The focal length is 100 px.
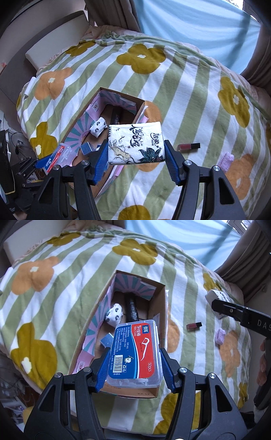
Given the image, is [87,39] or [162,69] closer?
[162,69]

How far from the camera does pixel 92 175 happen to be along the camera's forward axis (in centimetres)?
6.2

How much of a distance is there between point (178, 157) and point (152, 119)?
298 millimetres

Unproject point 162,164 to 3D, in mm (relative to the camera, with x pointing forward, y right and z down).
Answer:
(307, 89, 164)

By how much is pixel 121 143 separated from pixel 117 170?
0.23 metres

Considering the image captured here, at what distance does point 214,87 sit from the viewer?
0.39 m

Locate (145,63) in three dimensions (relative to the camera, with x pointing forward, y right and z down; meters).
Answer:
(0.460, 0.054, -0.251)

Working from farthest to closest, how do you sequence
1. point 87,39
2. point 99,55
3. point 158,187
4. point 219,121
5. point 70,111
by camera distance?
1. point 87,39
2. point 99,55
3. point 70,111
4. point 219,121
5. point 158,187

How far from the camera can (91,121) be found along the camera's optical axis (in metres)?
0.34

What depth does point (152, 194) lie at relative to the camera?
264 mm

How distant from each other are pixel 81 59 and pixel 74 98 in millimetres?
336

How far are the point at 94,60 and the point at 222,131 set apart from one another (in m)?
0.76

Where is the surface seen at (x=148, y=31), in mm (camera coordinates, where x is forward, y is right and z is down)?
(751, 132, -808)

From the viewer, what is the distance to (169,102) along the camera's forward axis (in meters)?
0.40

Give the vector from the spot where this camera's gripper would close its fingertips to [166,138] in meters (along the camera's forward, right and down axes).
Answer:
(0.218, 0.109, 0.046)

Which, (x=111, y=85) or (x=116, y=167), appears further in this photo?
(x=111, y=85)

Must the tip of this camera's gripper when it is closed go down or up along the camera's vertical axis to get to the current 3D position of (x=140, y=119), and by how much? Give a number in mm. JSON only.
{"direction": "up", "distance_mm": 24}

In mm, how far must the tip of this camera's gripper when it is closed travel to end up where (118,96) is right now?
235

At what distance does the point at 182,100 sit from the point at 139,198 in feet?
1.29

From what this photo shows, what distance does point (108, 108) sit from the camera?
1.323 ft

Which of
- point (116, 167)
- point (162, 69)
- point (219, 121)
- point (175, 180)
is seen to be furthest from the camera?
point (162, 69)

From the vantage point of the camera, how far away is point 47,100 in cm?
40.7

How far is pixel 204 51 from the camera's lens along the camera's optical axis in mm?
635

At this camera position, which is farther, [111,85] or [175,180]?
[111,85]

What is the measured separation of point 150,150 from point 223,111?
0.42 meters

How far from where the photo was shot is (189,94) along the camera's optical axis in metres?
0.38

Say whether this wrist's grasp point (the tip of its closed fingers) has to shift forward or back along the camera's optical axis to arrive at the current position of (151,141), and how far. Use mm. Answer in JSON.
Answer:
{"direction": "back", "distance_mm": 23}
